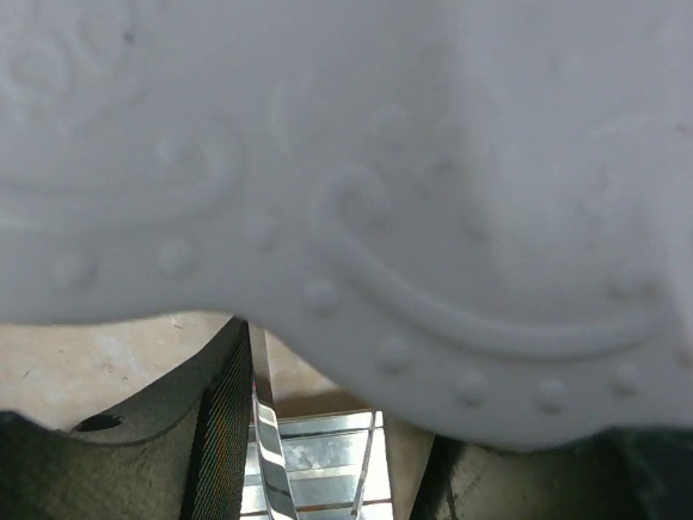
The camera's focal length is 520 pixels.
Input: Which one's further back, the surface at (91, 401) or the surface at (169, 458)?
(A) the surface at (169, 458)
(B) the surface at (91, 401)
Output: B
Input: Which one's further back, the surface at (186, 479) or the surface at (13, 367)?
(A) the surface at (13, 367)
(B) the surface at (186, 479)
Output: A
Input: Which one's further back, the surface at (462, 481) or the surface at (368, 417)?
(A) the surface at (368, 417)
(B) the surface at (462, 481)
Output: A
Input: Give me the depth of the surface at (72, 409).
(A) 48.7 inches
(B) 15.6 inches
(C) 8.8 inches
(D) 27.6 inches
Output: C
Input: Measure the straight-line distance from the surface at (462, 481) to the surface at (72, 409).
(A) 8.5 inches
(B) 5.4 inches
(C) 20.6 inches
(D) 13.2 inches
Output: A
